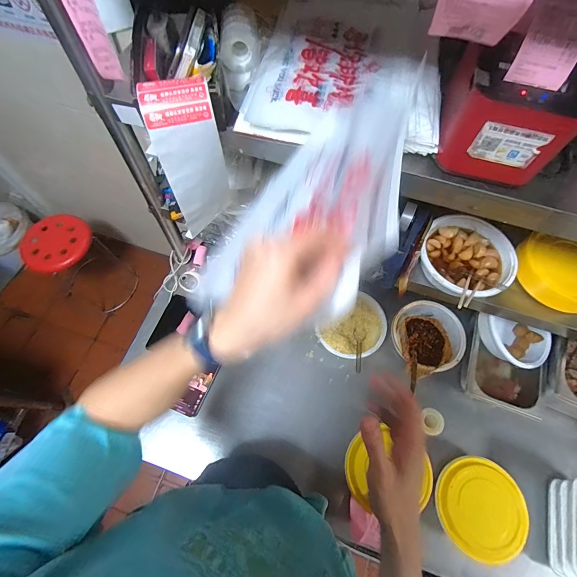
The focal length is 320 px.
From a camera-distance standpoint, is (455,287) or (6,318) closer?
(455,287)

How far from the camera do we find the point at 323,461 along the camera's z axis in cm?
72.8

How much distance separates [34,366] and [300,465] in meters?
1.592

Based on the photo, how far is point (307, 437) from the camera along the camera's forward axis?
75.4 cm

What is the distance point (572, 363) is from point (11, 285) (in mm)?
2267

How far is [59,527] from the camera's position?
26.4cm

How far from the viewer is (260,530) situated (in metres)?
0.408

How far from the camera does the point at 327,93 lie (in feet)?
1.429

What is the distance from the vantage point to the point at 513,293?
26.24 inches

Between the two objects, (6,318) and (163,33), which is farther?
(6,318)

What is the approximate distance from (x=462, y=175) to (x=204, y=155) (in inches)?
13.12

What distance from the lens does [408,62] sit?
1.501 ft

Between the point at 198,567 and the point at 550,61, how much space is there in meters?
0.593

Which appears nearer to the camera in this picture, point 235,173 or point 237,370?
point 235,173

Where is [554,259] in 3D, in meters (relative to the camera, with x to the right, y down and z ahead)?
(0.508, -0.056, 0.618)

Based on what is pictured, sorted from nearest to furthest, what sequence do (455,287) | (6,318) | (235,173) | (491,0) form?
(491,0) < (455,287) < (235,173) < (6,318)

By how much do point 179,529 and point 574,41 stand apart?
0.635m

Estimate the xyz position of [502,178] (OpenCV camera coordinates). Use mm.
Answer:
(260, -134, 391)

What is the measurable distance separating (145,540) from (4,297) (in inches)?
72.69

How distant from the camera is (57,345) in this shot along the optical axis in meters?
1.687

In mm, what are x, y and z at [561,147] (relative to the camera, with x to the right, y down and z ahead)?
(292, -151, 345)

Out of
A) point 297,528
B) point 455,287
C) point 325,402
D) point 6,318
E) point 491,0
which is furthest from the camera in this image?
point 6,318

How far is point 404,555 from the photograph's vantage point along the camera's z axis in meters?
0.325
